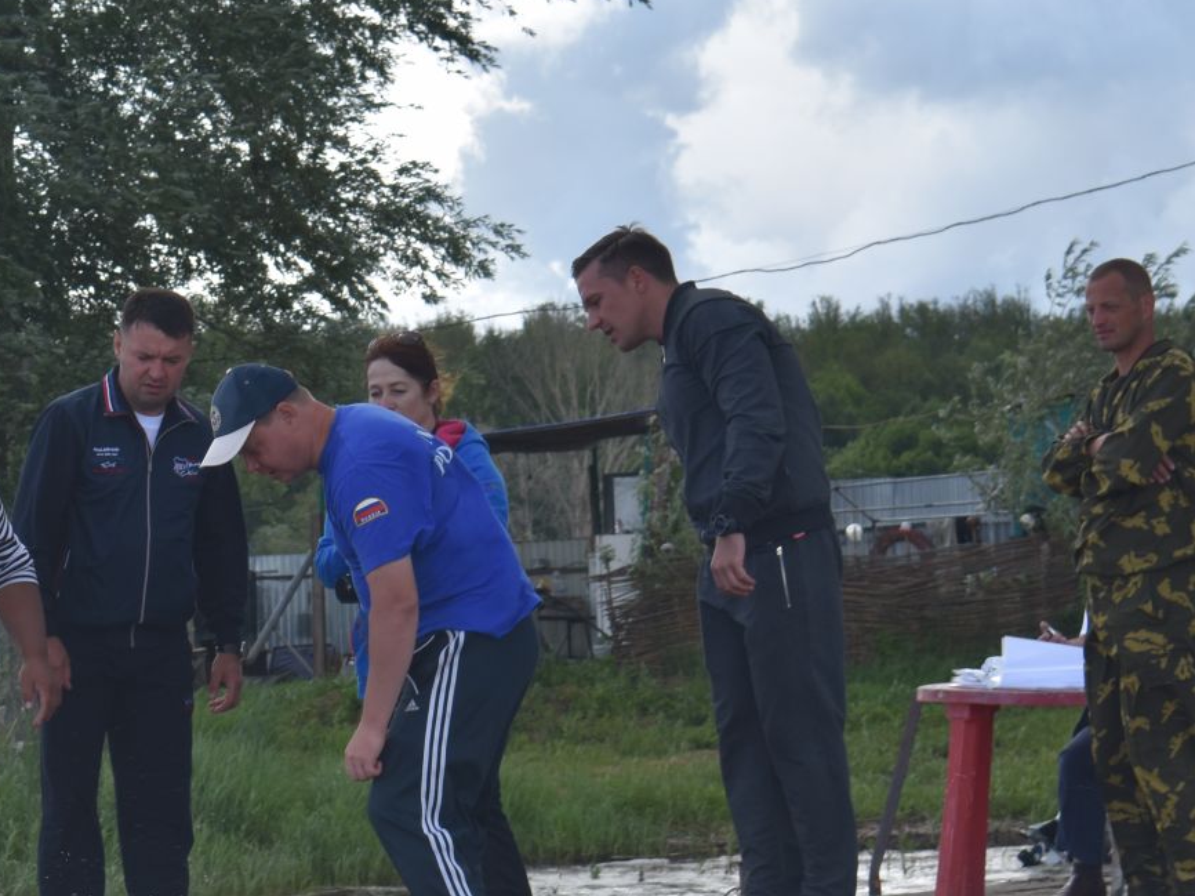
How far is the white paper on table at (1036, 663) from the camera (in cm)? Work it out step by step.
Opposite edges: (997, 661), (1085, 664)
True size ≈ 30.4 cm
Size in pixels = sqrt((1085 - 997)^2 + (664 - 661)^2) = 88 px
Focal length ≈ 5450 px
Distance = focal length * true size / size in pixels = 5450 * 30.4 / 88 = 1882.7 cm
